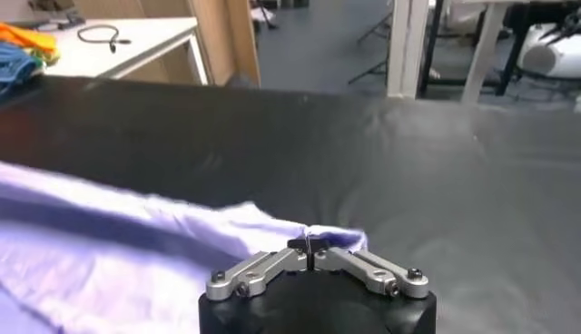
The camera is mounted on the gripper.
[request] is the spot at (195, 268) further away than 70 centimeters from cam
Answer yes or no.
[reply] No
[request] From where this photo was taken, how far away is the spot at (501, 34)?
[reply] 272 centimeters
[request] What distance separates the spot at (63, 309) from the camera?
[reply] 26 centimeters
[request] Which is farther from the spot the photo was taken from, the spot at (459, 177) or the spot at (497, 77)?
[reply] The spot at (497, 77)
[request] does the spot at (124, 177) sit further than 100 centimeters away from the lens
Answer yes or no.
[reply] No
[request] The spot at (195, 268) from the spot at (398, 48), distance?
[reply] 111 centimeters
[request] Please give distance of the spot at (63, 309) from the spot at (124, 177).
[reply] 21 centimeters
